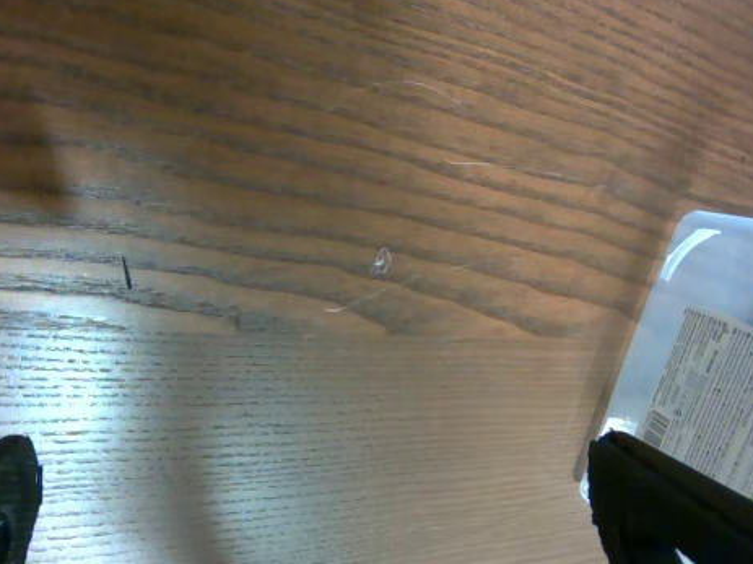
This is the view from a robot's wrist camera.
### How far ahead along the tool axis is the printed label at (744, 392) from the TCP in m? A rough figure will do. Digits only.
0.10

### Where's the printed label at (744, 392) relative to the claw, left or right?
right

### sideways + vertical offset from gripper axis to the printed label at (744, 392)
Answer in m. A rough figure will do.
0.16 to the right / 0.06 down

